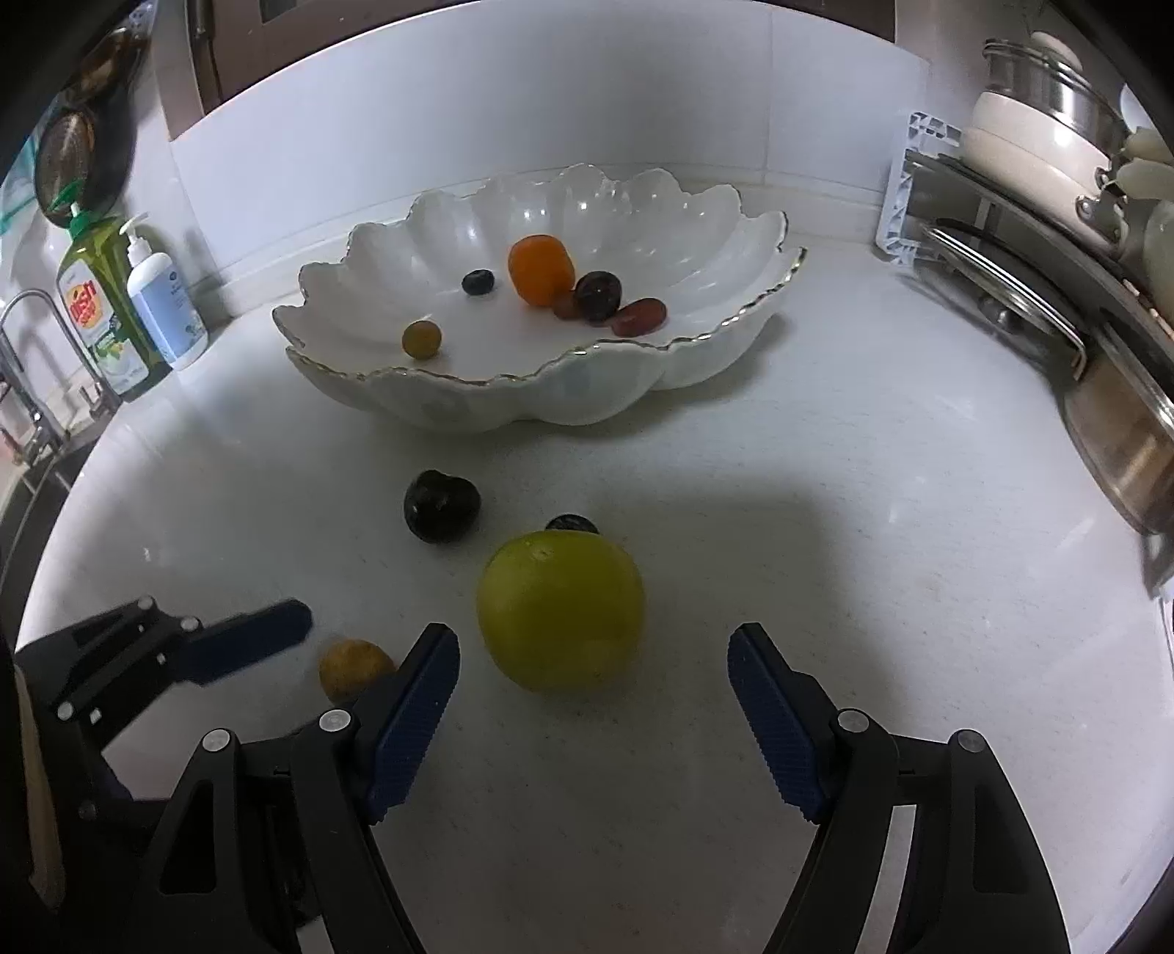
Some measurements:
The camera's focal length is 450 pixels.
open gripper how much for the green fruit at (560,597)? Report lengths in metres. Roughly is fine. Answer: Around 0.04 metres.
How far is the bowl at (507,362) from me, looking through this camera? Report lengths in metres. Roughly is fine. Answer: Around 0.23 metres.
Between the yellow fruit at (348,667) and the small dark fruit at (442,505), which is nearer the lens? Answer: The yellow fruit.
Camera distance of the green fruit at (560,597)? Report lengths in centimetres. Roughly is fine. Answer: Around 11 centimetres.
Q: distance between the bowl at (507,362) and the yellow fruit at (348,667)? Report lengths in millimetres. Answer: Around 169 millimetres.
